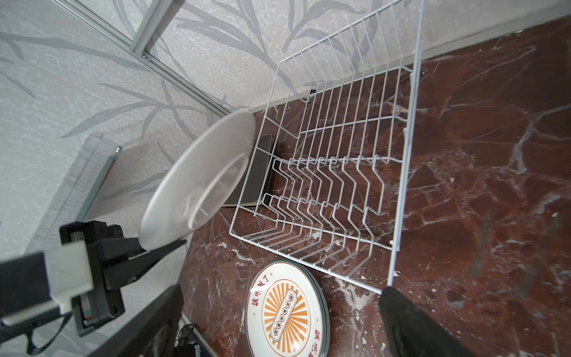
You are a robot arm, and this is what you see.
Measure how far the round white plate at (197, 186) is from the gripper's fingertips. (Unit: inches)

5.5 inches from the fingertips.

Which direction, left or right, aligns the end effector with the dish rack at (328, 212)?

Going by the photo, right.

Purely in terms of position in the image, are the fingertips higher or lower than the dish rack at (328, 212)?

In the image, the fingertips appear lower than the dish rack at (328, 212).

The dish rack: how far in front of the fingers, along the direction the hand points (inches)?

11.8 inches forward.

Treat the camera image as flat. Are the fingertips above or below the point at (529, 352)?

The fingertips appear above the point at (529, 352) in the camera image.

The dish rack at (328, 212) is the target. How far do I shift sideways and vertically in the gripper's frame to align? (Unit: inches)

Move the gripper 4.5 inches right and 6.6 inches down.

